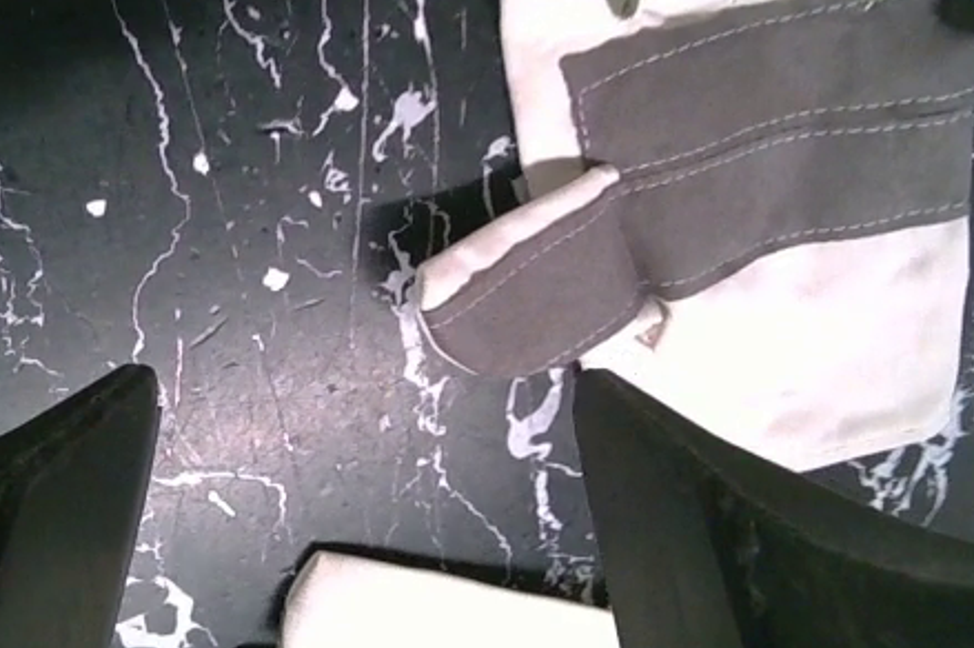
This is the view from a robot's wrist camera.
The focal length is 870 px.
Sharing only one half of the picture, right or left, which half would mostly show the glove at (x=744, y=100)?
right
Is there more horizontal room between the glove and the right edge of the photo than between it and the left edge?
no
